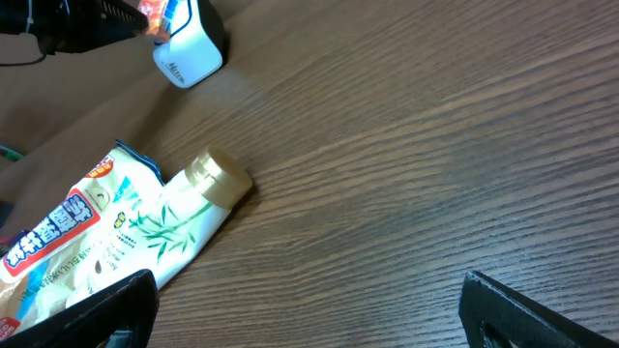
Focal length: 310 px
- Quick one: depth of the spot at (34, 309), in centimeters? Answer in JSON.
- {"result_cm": 27.9}
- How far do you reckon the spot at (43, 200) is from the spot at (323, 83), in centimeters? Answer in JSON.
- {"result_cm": 55.1}
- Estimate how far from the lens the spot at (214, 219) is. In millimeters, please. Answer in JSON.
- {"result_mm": 239}
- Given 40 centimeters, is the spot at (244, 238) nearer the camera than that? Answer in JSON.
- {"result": true}
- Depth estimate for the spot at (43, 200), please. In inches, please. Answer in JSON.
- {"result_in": 21.3}
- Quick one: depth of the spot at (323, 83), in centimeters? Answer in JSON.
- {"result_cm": 29.1}
